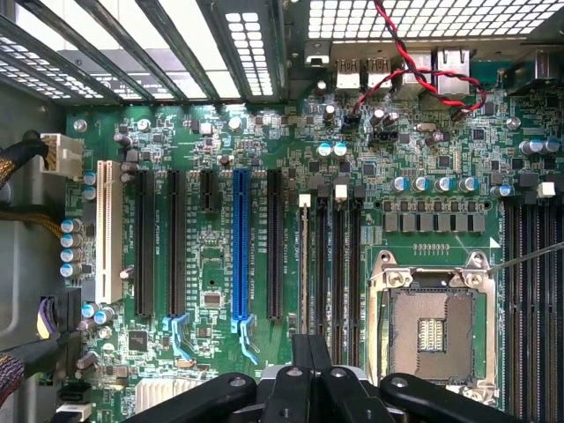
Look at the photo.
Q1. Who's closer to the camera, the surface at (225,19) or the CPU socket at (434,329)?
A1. The surface at (225,19), I think.

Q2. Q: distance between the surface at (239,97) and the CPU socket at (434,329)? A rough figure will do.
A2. That's roughly 7 inches.

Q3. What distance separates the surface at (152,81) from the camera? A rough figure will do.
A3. Approximately 8 inches.

